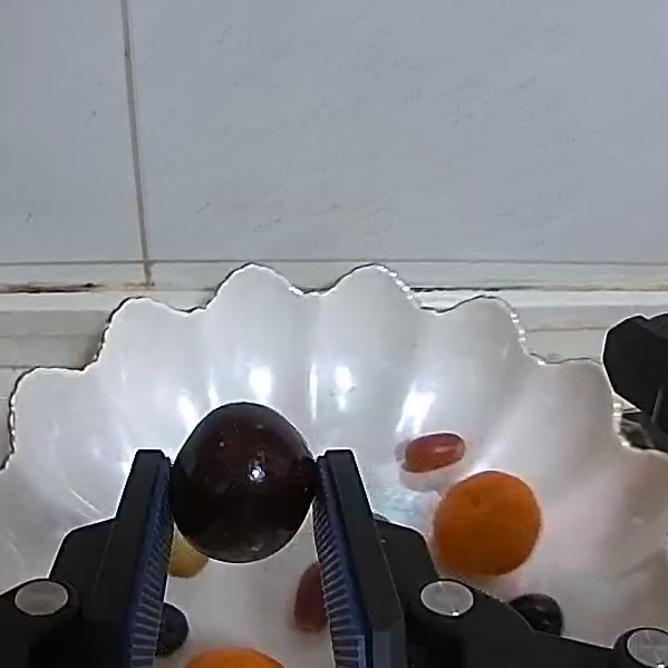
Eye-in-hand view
Q: Is the dark purple plum closer to the camera than the white scalloped bowl located at (x=474, y=364)? Answer closer if so, farther if not.
A: Closer
Q: From the camera's view, to reach the dark purple plum, which way must the red date travel horizontally?
A: Left
Q: Is the dark purple plum under 1.8 inches across?
A: Yes
Q: Does the red date have to move farther from or closer to the camera to get to the dark purple plum?
A: Closer
Q: Which horizontal direction does the dark purple plum take toward the white scalloped bowl located at (x=474, y=364) in this image, right or left?
A: Right
